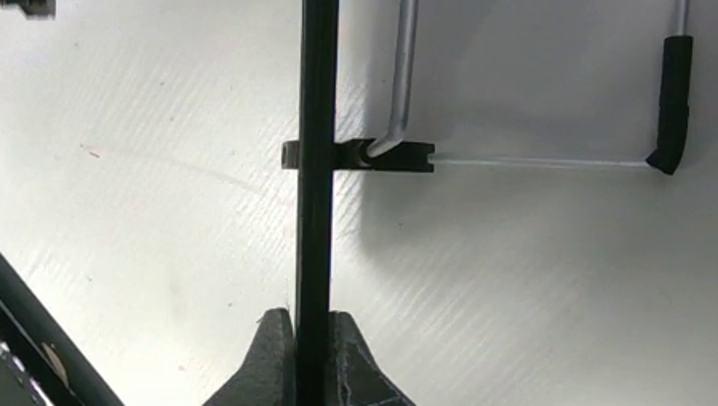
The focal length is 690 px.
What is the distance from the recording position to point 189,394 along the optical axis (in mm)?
389

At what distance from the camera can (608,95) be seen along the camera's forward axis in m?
0.290

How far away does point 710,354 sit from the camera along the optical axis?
0.279m

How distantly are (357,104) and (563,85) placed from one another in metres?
0.094

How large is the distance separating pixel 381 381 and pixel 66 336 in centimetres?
38.5

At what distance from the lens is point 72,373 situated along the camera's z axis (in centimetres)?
43.0

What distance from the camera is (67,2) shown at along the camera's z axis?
41.2 centimetres

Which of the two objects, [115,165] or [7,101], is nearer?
[115,165]

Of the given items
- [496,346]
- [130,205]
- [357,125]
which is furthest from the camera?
[130,205]

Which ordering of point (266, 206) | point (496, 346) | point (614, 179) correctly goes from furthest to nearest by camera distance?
point (266, 206) → point (496, 346) → point (614, 179)

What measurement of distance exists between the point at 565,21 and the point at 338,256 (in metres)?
0.148

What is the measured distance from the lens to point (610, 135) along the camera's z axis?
0.291 meters

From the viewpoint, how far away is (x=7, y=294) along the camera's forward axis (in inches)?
17.74

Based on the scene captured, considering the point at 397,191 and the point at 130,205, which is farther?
the point at 130,205

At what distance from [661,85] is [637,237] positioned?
6.1 centimetres

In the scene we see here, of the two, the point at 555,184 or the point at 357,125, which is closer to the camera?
the point at 555,184

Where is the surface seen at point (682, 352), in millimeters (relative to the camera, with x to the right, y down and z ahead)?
(130, 61, 283)

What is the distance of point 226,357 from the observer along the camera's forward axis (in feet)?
1.236

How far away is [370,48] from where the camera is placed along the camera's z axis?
13.05 inches

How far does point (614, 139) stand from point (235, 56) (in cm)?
19.1

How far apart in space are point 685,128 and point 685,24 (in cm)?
4.0

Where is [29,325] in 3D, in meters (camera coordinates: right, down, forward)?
(-0.219, 0.081, 0.443)

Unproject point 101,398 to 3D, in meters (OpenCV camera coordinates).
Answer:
(-0.163, 0.124, 0.421)
